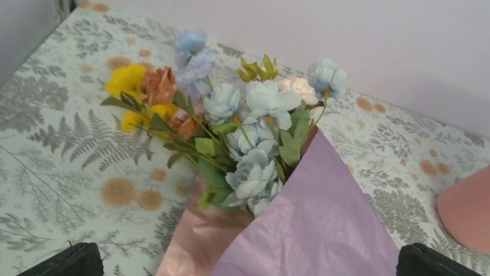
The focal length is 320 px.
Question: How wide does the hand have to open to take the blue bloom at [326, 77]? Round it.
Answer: 5cm

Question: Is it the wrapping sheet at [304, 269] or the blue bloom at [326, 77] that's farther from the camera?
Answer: The blue bloom

